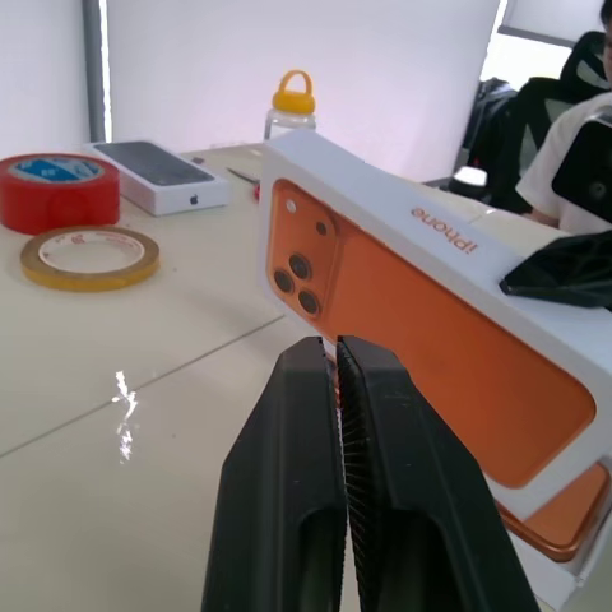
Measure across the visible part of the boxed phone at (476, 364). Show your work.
Real span ≈ 17.4 cm
Endpoints: (261, 227), (610, 449)
Apparent span = sqrt((610 - 261)^2 + (449 - 227)^2) = 414 px
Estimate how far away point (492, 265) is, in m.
0.18
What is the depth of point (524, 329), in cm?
16.1
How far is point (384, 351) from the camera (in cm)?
9.0
